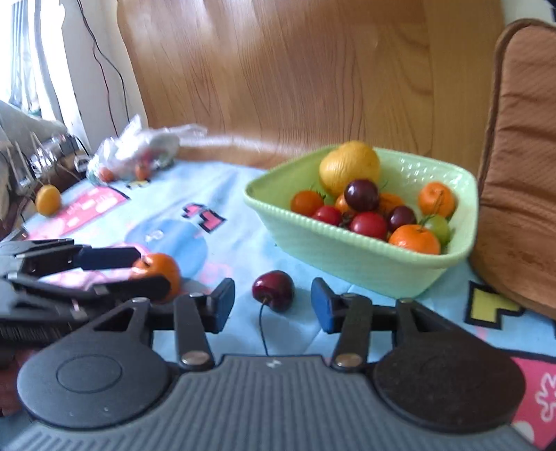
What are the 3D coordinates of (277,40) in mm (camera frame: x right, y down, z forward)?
(6, -245, 283)

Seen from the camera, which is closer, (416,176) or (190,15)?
(416,176)

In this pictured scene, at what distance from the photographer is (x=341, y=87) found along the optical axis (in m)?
0.286

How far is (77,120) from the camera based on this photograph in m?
0.611

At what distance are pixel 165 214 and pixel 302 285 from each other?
8.16 inches

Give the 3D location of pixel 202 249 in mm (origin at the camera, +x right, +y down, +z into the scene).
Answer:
(-66, 24, 235)

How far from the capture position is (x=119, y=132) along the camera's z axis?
690mm

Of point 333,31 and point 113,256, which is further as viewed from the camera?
point 333,31

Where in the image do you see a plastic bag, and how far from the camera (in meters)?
[138,152], 0.430 meters

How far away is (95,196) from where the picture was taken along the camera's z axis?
0.419 metres

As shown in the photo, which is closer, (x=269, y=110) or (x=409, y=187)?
(x=409, y=187)

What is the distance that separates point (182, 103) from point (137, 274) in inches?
18.23

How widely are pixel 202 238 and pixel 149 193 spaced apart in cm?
18.7

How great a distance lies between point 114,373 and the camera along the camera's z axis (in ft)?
0.146

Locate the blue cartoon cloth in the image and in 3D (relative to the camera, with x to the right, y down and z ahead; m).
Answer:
(195, 243), at (-0.076, 0.019, 0.245)

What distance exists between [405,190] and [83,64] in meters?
0.873

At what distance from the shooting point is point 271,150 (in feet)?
1.326

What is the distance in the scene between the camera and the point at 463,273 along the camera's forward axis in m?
0.157

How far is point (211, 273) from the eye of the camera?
8.07 inches

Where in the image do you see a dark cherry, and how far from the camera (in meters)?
(273, 289), 0.148 meters

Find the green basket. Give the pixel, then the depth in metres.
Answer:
(365,256), 0.141 metres
